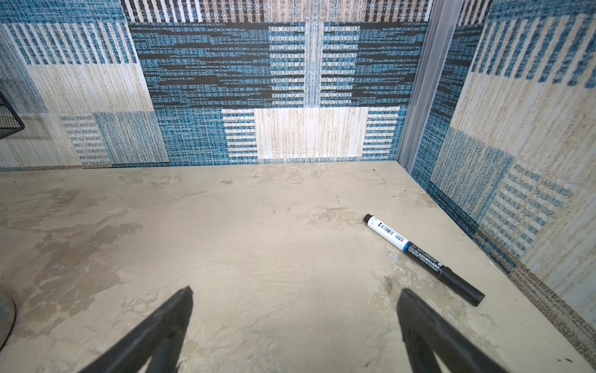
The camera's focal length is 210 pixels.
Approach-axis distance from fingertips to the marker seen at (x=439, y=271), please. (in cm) 11.1 cm
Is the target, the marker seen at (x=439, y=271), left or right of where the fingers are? right
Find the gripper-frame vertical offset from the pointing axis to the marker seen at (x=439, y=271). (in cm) 10.0 cm down
